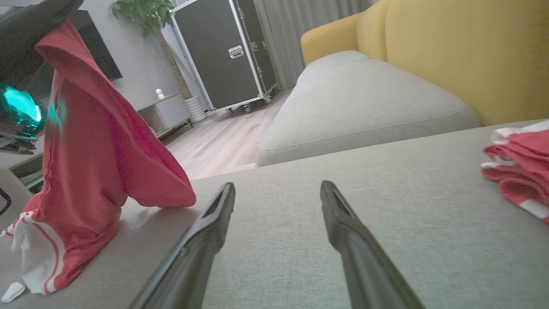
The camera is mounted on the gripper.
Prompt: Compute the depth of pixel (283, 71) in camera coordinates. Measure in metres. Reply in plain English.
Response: Roughly 3.31 m.

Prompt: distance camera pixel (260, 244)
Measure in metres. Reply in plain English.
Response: Somewhere near 0.23 m.

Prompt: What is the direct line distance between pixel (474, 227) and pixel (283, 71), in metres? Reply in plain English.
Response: Estimated: 3.53 m.

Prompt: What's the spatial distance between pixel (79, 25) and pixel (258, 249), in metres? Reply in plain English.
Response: roughly 2.99 m

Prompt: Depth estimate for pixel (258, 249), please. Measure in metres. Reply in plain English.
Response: Somewhere near 0.23 m.

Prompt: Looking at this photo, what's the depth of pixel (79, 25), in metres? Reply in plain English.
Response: It's 1.96 m away.

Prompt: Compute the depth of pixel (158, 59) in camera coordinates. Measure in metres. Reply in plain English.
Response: Around 2.99 m.

